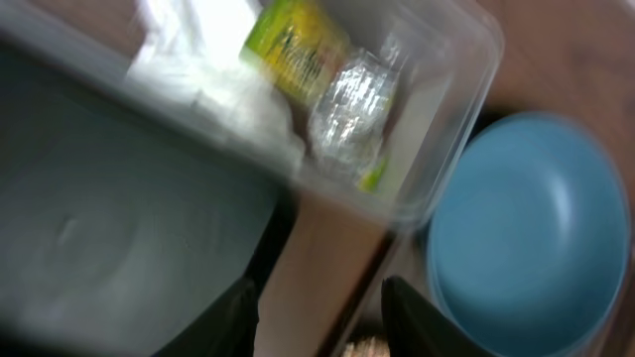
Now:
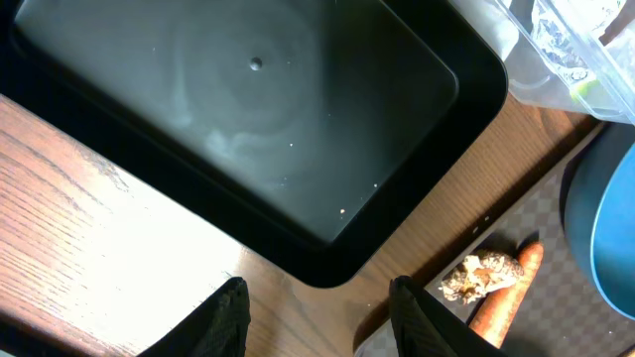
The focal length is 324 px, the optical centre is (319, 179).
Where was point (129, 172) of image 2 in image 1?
out of view
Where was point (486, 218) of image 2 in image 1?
[351, 300]
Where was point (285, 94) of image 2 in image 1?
[106, 239]
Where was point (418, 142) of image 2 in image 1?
[255, 248]
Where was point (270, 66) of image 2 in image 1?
[84, 217]
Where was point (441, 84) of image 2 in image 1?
[260, 192]
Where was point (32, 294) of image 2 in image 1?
out of view
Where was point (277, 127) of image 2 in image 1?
[105, 271]
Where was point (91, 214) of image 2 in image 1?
out of view
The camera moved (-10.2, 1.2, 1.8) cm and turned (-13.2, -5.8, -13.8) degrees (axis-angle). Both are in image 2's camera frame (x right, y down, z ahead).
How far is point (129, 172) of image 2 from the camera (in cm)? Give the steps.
In image 1: out of view, so can't triangulate
Depth ~ 18.7 cm
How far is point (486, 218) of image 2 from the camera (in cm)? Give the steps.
In image 1: (351, 300)
Lens distortion: small
With the camera's turn undone = (351, 300) rotated by (13.2, 5.8, 13.8) degrees = (362, 229)
Disparity in x = 362 - 486 = -124 px
Pixels from centre = 362 - 319 = 43 px
Depth = (focal length * move right - pixels from centre * move ahead) / disparity = (324 * (-10.2) - 43 * 1.8) / (-124) = (-3304.8 - 77.4) / (-124) = -3382.2 / (-124) = 27.3 cm
